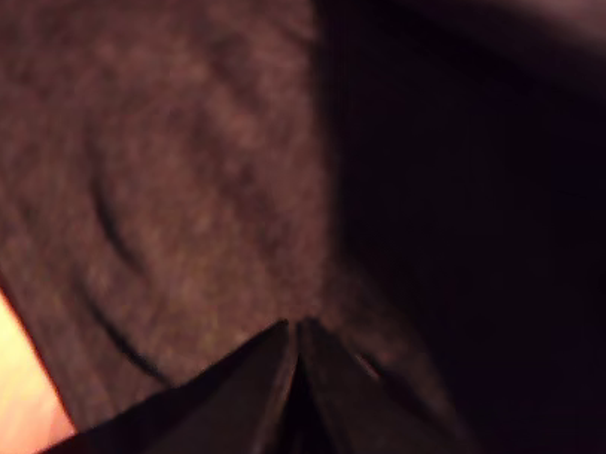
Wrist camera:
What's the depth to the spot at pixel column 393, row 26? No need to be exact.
168 mm
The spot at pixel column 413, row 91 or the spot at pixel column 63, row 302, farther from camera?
the spot at pixel column 413, row 91
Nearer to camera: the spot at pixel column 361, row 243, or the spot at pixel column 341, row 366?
the spot at pixel column 341, row 366
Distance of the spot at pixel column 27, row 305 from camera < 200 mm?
yes
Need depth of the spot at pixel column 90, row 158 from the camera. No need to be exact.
133 mm
